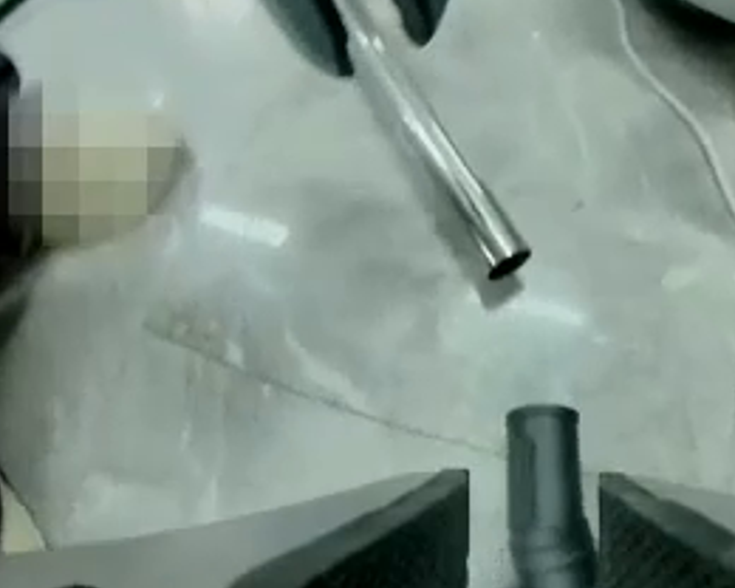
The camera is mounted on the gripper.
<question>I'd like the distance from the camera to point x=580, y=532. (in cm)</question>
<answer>Point x=580, y=532 lies at roughly 16.6 cm from the camera.</answer>
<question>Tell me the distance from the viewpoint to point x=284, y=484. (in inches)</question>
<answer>Point x=284, y=484 has a depth from the camera of 10.0 in.</answer>
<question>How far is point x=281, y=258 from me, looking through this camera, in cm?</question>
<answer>Point x=281, y=258 is at a depth of 31.3 cm.</answer>
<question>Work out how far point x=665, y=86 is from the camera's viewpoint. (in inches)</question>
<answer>Point x=665, y=86 is at a depth of 12.1 in.</answer>
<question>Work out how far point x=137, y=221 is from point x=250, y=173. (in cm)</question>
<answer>Point x=137, y=221 and point x=250, y=173 sit about 10.4 cm from each other.</answer>
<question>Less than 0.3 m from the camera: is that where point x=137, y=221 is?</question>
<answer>no</answer>
